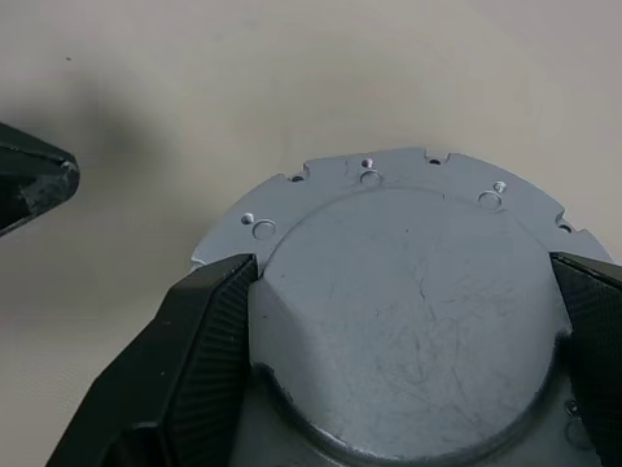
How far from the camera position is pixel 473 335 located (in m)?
0.085

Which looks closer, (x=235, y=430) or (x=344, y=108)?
(x=235, y=430)

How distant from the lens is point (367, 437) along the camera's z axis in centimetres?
7.7

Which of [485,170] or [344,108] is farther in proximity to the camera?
[344,108]

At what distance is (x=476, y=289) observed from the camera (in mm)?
89

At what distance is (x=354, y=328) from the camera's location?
87 mm

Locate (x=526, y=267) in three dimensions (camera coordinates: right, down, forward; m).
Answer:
(0.040, 0.006, 0.091)

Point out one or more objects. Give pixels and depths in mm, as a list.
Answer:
- lid (404, 332): 86 mm

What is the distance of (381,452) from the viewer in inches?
2.97

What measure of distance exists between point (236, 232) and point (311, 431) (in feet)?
0.140

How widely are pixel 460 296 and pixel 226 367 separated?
0.041 metres

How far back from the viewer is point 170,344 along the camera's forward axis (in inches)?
2.64

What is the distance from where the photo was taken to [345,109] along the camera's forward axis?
16.8 centimetres

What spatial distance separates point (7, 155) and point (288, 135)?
8.3 centimetres

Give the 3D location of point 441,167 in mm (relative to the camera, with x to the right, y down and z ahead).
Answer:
(29, -14, 110)

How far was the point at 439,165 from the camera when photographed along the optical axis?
0.111 m

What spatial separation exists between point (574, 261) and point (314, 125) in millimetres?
99
